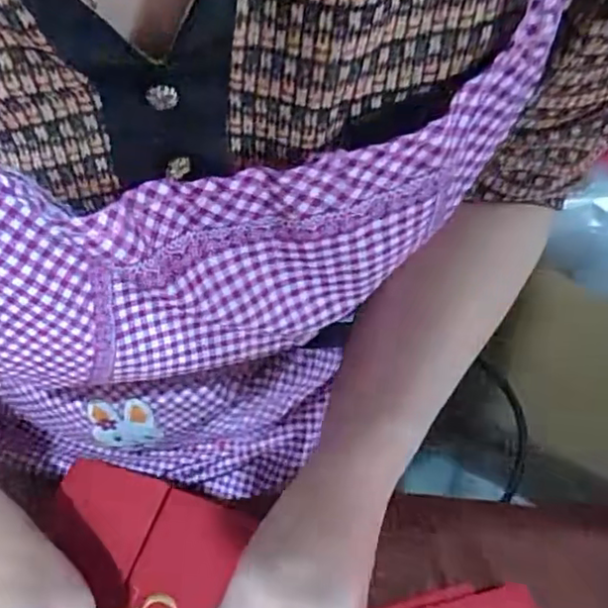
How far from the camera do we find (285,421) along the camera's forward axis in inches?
15.62

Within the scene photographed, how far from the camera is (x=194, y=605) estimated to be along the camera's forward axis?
0.958ft

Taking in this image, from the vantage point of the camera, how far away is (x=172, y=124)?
20.1 cm

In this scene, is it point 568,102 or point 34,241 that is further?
point 568,102

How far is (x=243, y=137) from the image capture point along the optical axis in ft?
0.68

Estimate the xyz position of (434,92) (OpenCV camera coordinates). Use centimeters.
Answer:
(3.8, -6.5, 20.8)

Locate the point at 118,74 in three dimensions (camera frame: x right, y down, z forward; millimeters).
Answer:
(-57, -68, 182)

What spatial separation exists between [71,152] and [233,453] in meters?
0.25

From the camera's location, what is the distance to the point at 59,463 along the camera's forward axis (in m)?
0.36

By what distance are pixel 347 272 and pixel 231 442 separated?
187mm

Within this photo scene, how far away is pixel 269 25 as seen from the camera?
7.17 inches

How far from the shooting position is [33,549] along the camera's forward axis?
0.25 metres

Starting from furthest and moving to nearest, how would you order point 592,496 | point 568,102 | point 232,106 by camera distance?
point 592,496 → point 568,102 → point 232,106

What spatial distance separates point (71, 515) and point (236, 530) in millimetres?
100

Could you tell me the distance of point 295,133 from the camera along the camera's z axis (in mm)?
203

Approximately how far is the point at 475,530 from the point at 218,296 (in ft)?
0.76

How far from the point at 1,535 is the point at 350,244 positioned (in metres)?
0.20

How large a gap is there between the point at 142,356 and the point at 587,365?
28.70 inches

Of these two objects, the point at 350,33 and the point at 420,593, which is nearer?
the point at 350,33

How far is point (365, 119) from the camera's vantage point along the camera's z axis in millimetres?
208

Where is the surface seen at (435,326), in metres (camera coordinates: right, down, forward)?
(0.061, 0.012, 0.319)

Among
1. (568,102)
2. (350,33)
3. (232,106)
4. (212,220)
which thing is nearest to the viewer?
(350,33)

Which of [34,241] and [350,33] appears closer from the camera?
[350,33]
